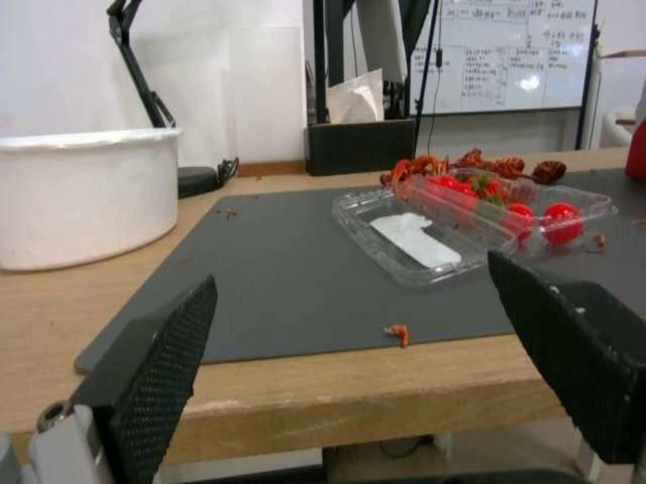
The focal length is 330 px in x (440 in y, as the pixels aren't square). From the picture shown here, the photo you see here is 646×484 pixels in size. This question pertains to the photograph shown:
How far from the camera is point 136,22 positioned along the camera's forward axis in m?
0.691

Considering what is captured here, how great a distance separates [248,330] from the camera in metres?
0.207

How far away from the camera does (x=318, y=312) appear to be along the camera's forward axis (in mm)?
219

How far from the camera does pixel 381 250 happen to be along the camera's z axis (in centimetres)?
29.1

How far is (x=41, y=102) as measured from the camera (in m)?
0.705

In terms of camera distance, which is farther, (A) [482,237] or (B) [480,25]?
(B) [480,25]

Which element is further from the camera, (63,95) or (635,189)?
(63,95)

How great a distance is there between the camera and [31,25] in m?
0.671

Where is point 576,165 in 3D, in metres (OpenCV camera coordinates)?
(0.505, -0.117, 0.641)

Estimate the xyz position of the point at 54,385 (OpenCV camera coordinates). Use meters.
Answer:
(-0.147, 0.058, 0.179)

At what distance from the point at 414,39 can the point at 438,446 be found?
3.670ft

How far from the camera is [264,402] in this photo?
0.156 metres

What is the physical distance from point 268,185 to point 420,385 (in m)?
0.513

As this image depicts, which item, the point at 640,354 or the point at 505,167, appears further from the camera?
the point at 505,167

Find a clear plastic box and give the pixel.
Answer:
[431,235]

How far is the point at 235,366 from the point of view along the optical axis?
7.07 inches

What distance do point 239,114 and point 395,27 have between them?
0.747 meters

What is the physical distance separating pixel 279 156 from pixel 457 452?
0.902m

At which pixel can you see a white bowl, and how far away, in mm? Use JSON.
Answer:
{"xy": [81, 194], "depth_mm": 292}
